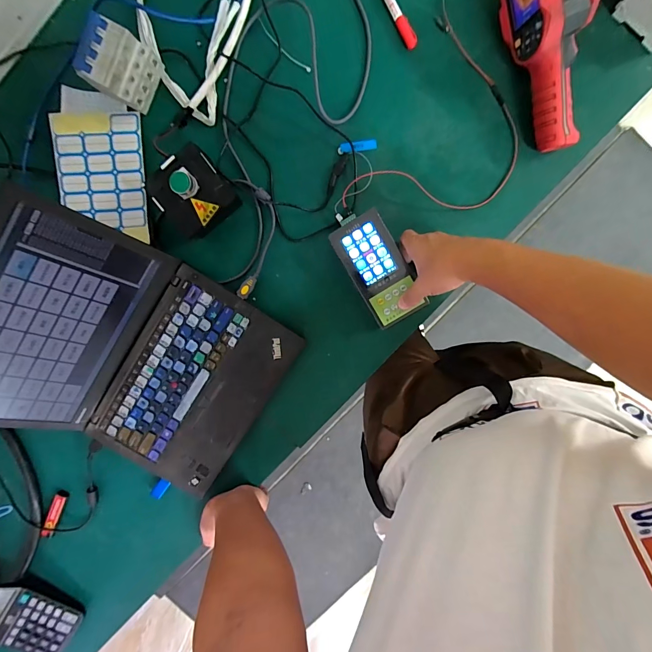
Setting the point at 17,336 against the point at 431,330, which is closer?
the point at 17,336

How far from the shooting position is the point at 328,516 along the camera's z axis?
141.6 centimetres

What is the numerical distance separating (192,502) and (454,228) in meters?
0.58

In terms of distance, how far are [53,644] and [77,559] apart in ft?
0.48

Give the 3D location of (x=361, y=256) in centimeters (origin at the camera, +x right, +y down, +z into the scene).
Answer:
(4.9, -9.5, 48.3)

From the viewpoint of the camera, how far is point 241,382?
522mm

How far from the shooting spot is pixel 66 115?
1.622ft

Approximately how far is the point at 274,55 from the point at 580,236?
1280 mm

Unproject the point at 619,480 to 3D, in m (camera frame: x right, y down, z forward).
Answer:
(0.202, 0.106, 0.243)

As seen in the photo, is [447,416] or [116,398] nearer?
[447,416]

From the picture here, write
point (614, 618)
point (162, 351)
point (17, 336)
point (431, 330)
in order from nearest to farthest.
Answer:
point (614, 618), point (17, 336), point (162, 351), point (431, 330)

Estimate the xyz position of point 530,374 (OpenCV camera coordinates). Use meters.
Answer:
(0.279, 0.066, 0.482)

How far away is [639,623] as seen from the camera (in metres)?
0.16

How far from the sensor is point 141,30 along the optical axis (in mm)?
469

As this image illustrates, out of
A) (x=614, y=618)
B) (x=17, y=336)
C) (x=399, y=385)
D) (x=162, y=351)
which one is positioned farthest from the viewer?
(x=399, y=385)

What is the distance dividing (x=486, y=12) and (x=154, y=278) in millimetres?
567

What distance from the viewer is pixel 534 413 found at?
1.177 feet

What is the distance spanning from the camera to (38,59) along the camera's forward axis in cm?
50.2

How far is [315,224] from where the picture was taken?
1.669 ft

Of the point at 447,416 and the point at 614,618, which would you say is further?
the point at 447,416

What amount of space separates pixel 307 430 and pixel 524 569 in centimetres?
36.9

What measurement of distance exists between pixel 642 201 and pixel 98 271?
5.375 feet

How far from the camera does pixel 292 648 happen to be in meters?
0.26
